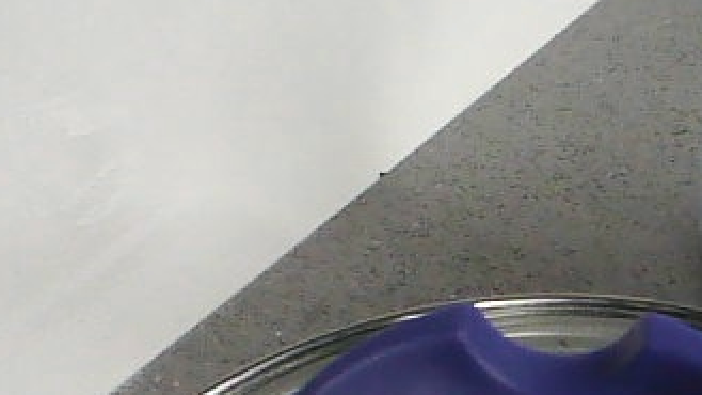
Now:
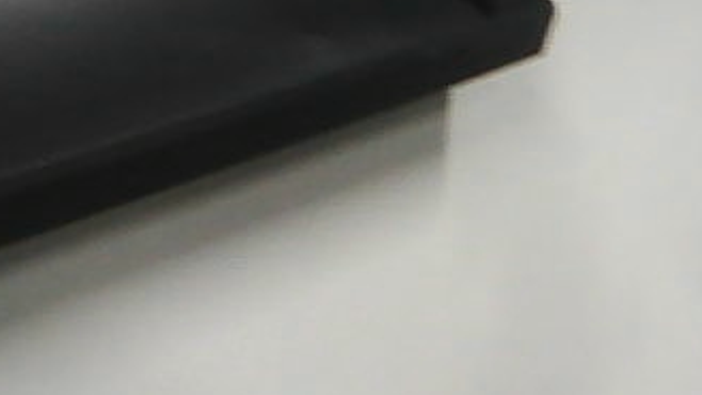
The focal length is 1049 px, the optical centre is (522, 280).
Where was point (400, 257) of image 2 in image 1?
out of view
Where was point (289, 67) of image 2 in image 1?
out of view
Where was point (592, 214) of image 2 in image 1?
out of view
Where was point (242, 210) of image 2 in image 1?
out of view
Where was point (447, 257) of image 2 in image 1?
out of view
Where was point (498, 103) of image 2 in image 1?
out of view
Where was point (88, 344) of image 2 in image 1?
out of view
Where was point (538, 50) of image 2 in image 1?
out of view
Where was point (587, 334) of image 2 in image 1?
out of view
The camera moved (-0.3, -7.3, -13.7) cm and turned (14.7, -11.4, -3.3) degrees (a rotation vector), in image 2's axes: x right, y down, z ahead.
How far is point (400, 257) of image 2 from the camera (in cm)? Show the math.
Match in image 1: out of view, so can't triangulate
Estimated depth ≈ 50.3 cm
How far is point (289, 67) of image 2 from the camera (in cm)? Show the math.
Match in image 1: out of view, so can't triangulate
Estimated depth ≈ 37.5 cm
